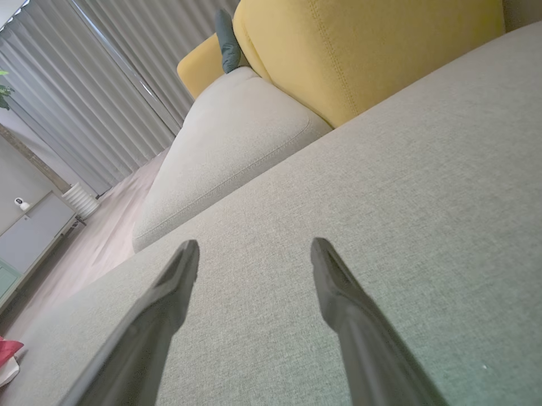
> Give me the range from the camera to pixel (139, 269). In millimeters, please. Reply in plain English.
Pixel (139, 269) sits 387 millimeters from the camera.
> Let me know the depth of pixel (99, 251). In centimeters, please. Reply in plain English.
Pixel (99, 251) appears at a camera distance of 193 centimeters.
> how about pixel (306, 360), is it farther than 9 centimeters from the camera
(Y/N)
Y.
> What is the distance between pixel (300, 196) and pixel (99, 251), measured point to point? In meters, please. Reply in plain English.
A string stretched from pixel (300, 196) to pixel (99, 251) would measure 2.11 meters.
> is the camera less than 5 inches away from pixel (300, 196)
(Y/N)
N.
